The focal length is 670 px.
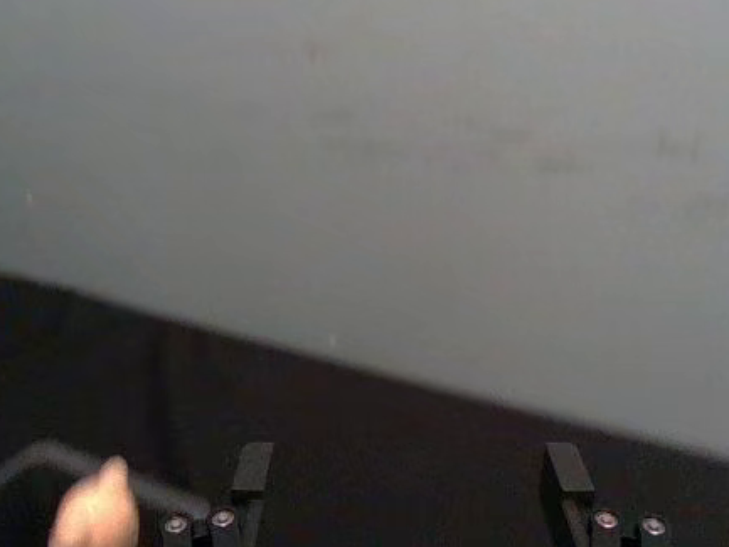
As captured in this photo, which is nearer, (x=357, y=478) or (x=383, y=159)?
(x=357, y=478)

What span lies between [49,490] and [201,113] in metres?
0.320

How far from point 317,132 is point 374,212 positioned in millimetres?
65

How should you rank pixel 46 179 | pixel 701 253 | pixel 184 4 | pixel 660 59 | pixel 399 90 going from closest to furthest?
pixel 660 59 < pixel 701 253 < pixel 399 90 < pixel 184 4 < pixel 46 179

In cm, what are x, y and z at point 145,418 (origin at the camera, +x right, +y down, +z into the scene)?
(-13.6, 9.0, 41.7)

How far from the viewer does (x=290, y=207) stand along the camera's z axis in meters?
0.466

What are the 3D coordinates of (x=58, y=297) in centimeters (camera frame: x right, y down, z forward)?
(-25.8, 2.0, 56.2)

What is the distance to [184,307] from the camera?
1.777 ft

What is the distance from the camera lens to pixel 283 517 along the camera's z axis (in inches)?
13.83

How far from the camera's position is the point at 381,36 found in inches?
15.56

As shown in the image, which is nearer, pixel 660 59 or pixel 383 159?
pixel 660 59

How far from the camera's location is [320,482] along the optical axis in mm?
375

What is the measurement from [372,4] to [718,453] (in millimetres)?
349

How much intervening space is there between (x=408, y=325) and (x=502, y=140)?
146 mm

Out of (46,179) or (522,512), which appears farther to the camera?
(46,179)

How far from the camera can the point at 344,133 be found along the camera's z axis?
0.429 metres

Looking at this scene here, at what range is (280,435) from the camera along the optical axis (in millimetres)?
407

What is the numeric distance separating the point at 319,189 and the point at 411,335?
0.120 metres

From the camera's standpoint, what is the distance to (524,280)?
0.418 m

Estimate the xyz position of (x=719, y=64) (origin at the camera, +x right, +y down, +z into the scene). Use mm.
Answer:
(183, -108, 332)

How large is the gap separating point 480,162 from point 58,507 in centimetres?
29.1

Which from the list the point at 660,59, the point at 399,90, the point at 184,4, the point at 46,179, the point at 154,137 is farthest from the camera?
the point at 46,179

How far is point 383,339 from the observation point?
47.7 cm
